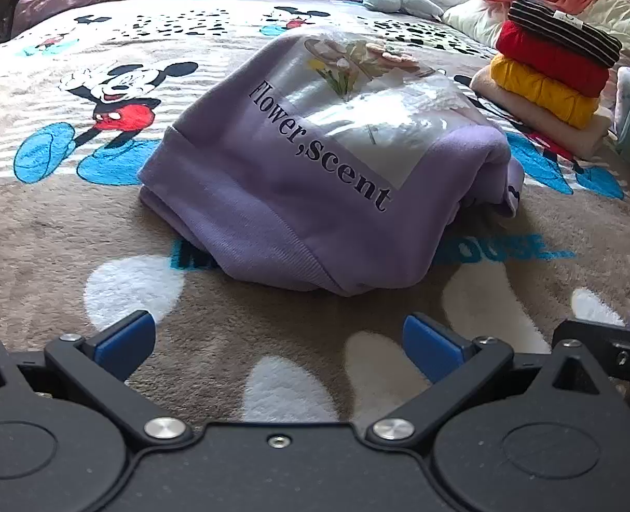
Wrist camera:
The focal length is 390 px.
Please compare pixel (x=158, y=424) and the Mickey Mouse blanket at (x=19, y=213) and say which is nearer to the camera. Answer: That's pixel (x=158, y=424).
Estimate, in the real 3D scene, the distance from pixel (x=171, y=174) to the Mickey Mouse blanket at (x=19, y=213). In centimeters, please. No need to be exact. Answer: That's roughly 16 cm.
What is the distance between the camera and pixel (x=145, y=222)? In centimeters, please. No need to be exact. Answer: Looks like 29 cm.
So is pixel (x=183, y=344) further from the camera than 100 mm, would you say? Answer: yep
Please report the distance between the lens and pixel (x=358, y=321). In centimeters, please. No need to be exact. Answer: Estimated at 26 cm.
